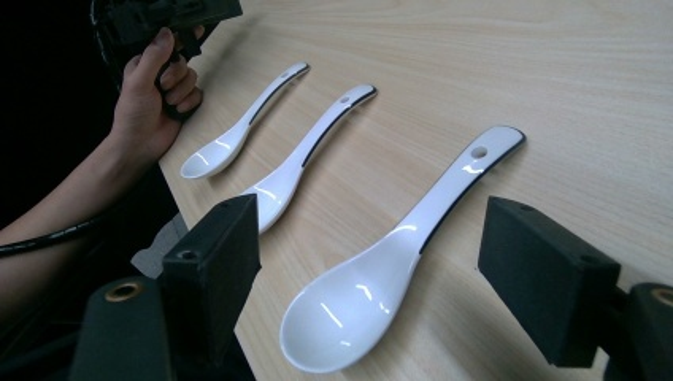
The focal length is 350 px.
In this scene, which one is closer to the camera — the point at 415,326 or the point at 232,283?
the point at 232,283

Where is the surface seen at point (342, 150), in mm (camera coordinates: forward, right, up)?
(213, 4, 25)

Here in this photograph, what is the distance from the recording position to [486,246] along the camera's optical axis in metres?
0.097

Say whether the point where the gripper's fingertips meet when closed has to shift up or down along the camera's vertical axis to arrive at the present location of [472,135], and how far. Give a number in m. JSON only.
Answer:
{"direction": "up", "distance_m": 0.033}

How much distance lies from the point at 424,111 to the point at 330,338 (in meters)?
0.125

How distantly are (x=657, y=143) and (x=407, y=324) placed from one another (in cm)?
11.1

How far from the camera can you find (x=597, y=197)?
0.400ft

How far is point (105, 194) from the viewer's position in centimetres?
35.8

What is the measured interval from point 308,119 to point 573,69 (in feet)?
0.523

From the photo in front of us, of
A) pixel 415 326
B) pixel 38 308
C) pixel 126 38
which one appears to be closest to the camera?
pixel 415 326

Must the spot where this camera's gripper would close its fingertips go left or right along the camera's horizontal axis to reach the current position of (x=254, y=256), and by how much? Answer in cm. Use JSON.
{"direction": "left", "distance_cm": 3.1}

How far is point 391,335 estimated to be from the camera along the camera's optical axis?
142 millimetres

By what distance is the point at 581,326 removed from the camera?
65 mm

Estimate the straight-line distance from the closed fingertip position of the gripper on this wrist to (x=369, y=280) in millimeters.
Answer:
48

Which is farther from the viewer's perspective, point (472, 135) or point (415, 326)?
point (472, 135)

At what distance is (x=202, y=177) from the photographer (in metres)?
0.268

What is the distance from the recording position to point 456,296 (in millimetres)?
134

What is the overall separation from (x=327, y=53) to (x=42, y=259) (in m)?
0.339

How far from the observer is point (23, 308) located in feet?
1.100

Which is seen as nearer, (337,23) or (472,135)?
(472,135)

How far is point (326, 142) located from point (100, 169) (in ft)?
0.866

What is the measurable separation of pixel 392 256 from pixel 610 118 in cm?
10.0

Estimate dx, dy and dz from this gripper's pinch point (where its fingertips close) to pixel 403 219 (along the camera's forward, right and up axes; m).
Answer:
(0.039, 0.021, -0.006)

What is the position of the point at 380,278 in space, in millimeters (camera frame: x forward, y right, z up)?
(145, 19, -37)

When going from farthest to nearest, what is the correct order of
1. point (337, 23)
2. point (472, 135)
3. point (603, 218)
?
point (337, 23)
point (472, 135)
point (603, 218)

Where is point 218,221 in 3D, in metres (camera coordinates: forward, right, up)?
(0.081, -0.028, -0.007)

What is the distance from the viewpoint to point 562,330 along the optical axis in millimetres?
67
